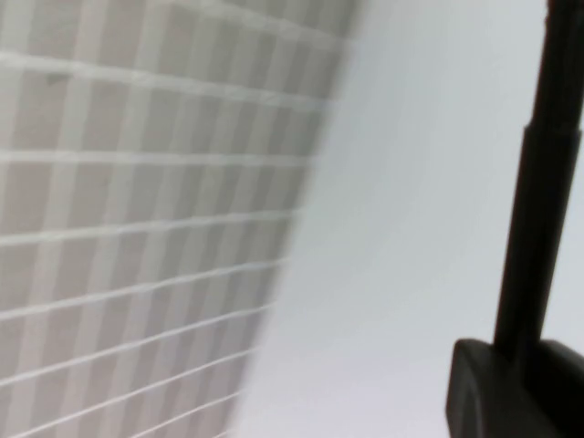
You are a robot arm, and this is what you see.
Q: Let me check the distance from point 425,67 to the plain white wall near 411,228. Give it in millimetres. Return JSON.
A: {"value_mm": 117}
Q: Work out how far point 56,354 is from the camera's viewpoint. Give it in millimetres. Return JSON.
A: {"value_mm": 361}
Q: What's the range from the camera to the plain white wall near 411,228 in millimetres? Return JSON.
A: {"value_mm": 417}
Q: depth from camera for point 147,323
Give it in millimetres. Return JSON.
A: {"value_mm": 421}
